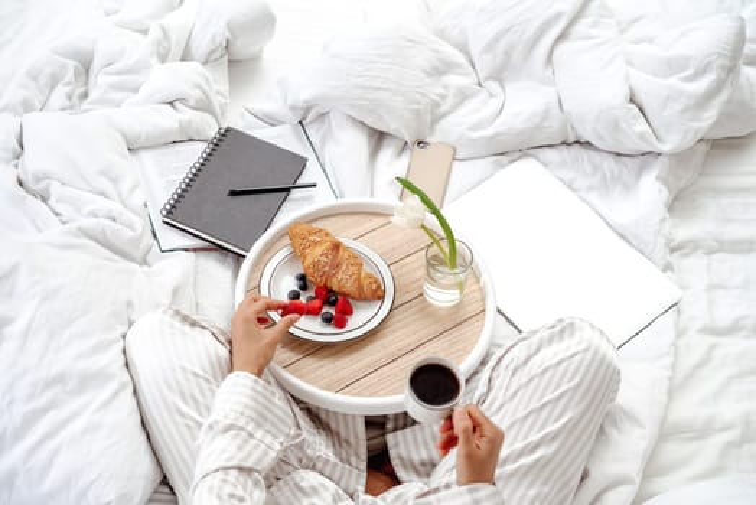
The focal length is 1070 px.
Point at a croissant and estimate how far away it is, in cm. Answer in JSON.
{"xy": [332, 263], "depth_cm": 150.8}
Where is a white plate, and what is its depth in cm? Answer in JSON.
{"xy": [313, 325], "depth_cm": 149.8}
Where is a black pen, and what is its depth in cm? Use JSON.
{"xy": [269, 189], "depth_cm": 172.2}
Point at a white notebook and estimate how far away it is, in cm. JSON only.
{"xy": [557, 256], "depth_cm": 174.6}
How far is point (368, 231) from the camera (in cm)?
162.3
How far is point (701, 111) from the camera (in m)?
1.781
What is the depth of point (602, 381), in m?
1.487
